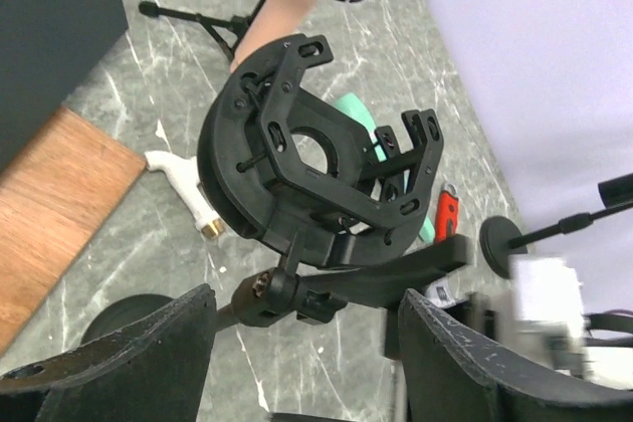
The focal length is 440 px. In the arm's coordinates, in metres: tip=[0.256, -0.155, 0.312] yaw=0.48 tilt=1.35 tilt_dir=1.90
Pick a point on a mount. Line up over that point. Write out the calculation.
Mount: at (301, 166)
Where the gripper would land: (134, 377)
Error right in the image ~ -0.007 m (measured parallel to the ground, though from here the point appears right of the landing spot)
Error up in the image ~ 0.047 m
Image right, in the arm's axes = (cos(yaw), sin(yaw)) = (cos(0.48), sin(0.48)) = (0.887, 0.462)
Image up, in the arm's axes = (-sin(yaw), cos(yaw)) = (-0.462, 0.887)
Move = error right * image right + error up * image up = -0.007 * (0.887, 0.462) + 0.047 * (-0.462, 0.887) = (-0.028, 0.038) m
Goal = tip + move = (0.256, -0.155) + (-0.028, 0.038) = (0.228, -0.117) m
Length of the move = sqrt((-0.028)**2 + 0.038**2) = 0.047 m
Lined up before the move (within 0.02 m)? 0.047 >= 0.02, so no
